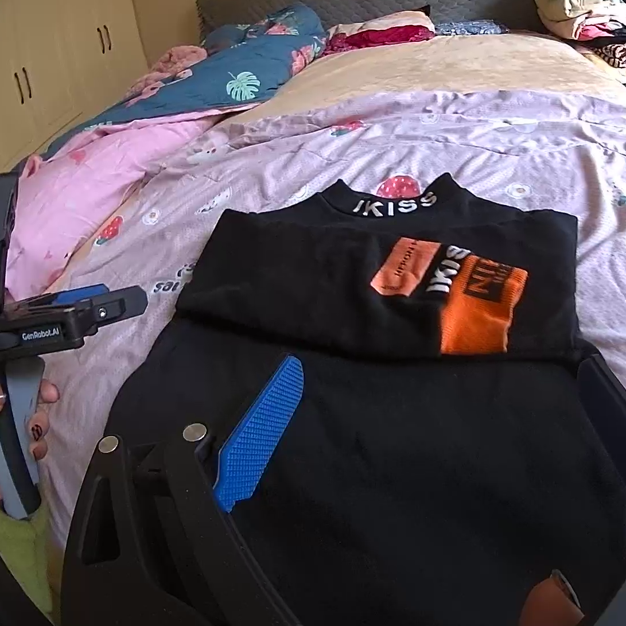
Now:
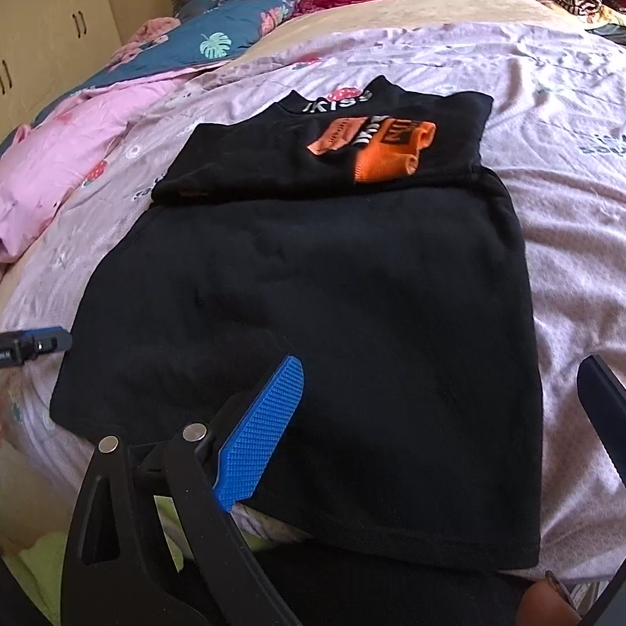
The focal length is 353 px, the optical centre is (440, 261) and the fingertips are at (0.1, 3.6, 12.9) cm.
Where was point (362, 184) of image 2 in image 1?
[448, 356]
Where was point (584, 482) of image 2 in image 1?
out of view
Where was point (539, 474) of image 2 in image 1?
out of view
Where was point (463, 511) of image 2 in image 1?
out of view
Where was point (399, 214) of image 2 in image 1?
[499, 409]
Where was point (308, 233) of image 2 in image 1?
[390, 422]
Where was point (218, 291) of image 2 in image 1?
[287, 486]
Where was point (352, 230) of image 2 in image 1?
[445, 427]
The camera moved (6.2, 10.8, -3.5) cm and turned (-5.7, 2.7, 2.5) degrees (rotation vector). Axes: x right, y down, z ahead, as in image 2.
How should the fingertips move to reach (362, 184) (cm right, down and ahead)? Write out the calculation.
Match in image 1: (448, 356)
Lens distortion: small
Corrected for the turn = (448, 356) rotated by (5.7, -2.7, -2.5) degrees = (435, 319)
Parallax in y = 319 - 184 = 135 px
Pixels from centre = 319 - 261 = 58 px
Depth = (focal length * move down - pixels from centre * move ahead) / parallax = (353 * 10.8 - 58 * (-3.5)) / 135 = (3812.4 - (-203)) / 135 = 4015.4 / 135 = 29.7 cm
Right of the camera: about -6.7 cm
Down from the camera: about -6.7 cm
From the fingertips = (right, down, depth) - fingertips = (-6.7, -6.7, 29.7) - (0.1, 3.6, 12.9) = (-6.8, -10.3, 16.8) cm
Between the fingers? no
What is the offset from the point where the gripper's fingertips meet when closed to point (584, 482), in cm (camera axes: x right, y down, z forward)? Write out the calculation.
Match in image 1: out of view, so can't triangulate
Estimated depth: about 14.4 cm
Right of the camera: about 7.4 cm
Down from the camera: about 11.3 cm
From the fingertips = (right, down, depth) - fingertips = (7.4, 11.3, 14.4) - (0.1, 3.6, 12.9) = (7.3, 7.7, 1.5) cm
Between the fingers? no
